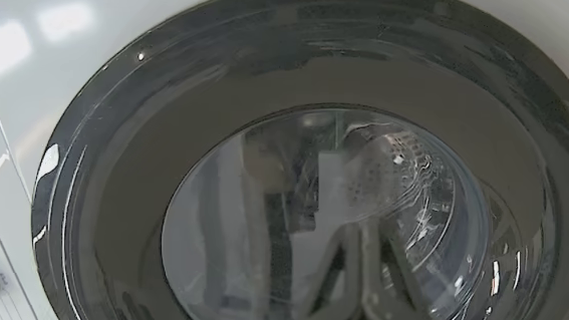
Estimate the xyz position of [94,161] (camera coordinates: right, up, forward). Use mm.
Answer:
(-136, -1, 379)

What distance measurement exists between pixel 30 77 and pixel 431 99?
30.1 centimetres

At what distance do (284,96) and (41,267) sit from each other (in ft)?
0.791

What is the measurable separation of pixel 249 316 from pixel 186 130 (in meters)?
0.225

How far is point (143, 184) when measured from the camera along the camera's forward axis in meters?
0.390

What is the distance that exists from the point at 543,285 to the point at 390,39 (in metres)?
0.263

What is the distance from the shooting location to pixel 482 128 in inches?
14.64

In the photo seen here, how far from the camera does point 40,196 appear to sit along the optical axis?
39.6 centimetres

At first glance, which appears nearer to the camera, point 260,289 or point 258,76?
point 258,76

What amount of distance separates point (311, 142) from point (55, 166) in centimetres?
18.9

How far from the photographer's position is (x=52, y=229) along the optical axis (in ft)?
1.332

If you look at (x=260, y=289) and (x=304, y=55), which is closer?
(x=304, y=55)

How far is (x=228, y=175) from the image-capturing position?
16.45 inches

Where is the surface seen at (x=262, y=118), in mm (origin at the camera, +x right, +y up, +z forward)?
(-16, 31, 378)

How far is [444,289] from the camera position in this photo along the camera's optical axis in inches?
17.81

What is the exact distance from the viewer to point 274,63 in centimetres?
34.9

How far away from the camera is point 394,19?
330 mm

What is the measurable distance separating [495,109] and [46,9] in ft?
1.094

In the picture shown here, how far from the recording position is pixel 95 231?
0.404 metres

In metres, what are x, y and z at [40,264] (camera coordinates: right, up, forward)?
(-0.194, -0.084, 0.418)

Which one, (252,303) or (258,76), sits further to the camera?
(252,303)
